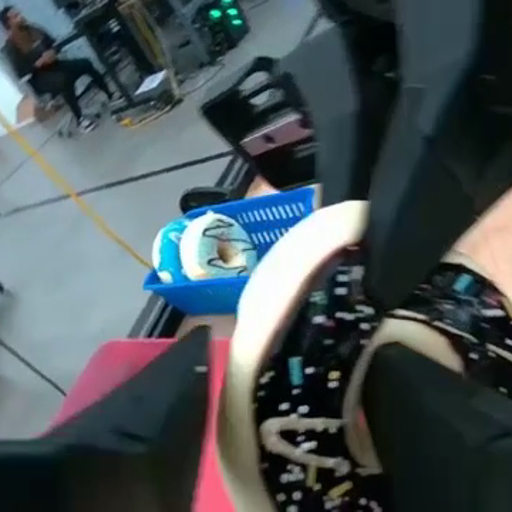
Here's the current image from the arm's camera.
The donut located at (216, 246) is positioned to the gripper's left.
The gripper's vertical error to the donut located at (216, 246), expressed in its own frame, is 7 centimeters down.
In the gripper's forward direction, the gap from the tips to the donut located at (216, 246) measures 30 centimeters.
